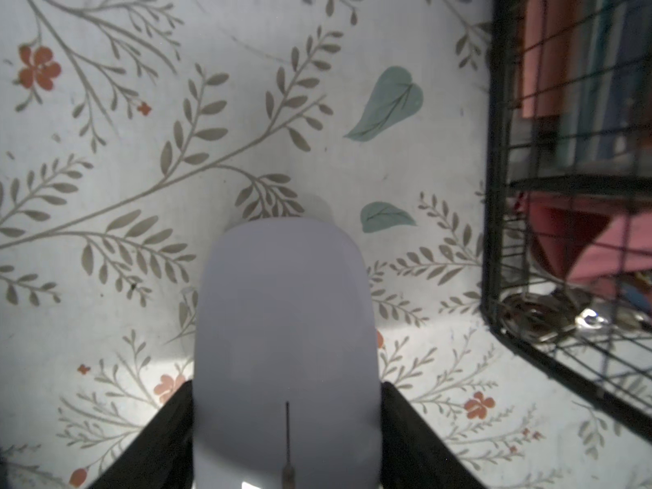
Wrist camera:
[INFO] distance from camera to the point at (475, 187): 118 mm.
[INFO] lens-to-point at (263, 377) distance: 78 mm.
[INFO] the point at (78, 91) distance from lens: 77 mm.
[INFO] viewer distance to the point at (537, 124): 113 mm.
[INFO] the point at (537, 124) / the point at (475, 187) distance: 29 mm.
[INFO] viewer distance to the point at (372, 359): 86 mm.
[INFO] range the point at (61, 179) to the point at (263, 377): 88 mm.
